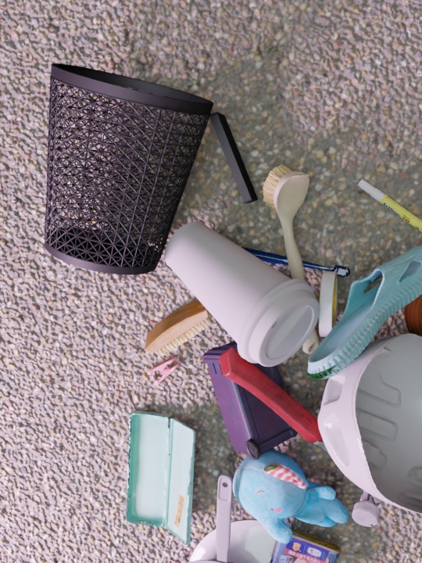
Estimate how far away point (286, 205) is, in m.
0.993
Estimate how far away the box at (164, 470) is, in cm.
112.4
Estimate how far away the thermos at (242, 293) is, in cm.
99.7
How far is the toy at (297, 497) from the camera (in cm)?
105.2
